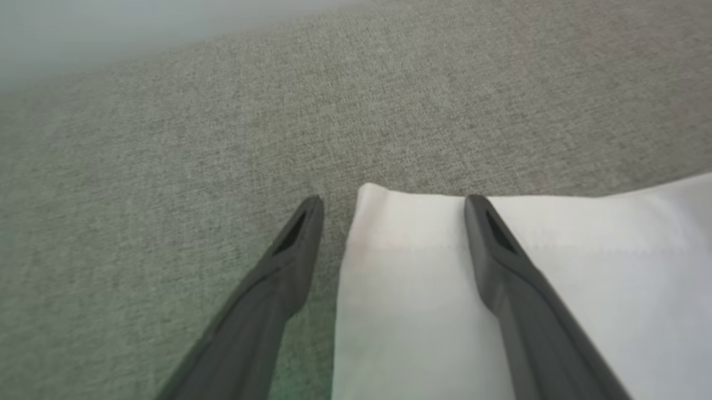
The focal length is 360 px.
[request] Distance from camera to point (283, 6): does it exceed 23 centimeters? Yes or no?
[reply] Yes
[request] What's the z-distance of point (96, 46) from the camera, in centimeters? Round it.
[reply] Around 28 centimeters
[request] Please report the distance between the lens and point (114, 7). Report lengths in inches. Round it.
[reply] Around 10 inches
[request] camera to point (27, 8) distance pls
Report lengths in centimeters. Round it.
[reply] Around 25 centimeters
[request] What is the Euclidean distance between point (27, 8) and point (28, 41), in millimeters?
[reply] Around 28 millimeters
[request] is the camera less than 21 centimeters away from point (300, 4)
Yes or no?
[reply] No
